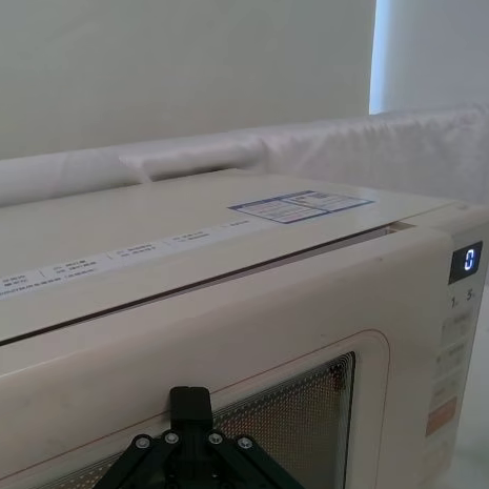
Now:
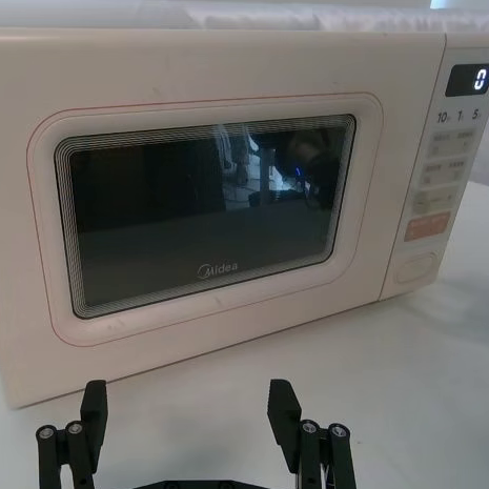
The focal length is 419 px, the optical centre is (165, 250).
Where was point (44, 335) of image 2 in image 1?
out of view
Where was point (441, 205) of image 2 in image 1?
[446, 395]
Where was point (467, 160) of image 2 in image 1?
[467, 341]
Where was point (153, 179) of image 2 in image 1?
out of view
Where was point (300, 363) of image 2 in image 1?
out of view
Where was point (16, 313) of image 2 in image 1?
out of view
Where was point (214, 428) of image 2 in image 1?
out of view
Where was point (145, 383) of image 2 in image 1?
out of view
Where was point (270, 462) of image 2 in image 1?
out of view
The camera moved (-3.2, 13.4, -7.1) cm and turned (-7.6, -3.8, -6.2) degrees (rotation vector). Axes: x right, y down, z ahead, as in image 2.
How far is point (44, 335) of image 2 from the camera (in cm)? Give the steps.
Match in image 1: out of view, so can't triangulate
Estimated depth ≈ 27.6 cm
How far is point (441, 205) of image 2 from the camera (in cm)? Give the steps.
Match in image 1: (446, 395)
Lens distortion: small
With the camera's turn undone = (446, 395) rotated by (7.6, 3.8, 6.2) degrees = (460, 371)
Shift in y = 371 − 205 = 166 px
Pixels from centre = 371 − 250 = 121 px
Depth = (focal length × move down − pixels from centre × move ahead) ÷ shift = (419 × 13.4 − 121 × (-7.1)) ÷ 166 = (5614.6 − (-859.1)) ÷ 166 = 6473.7 ÷ 166 = 39.0 cm
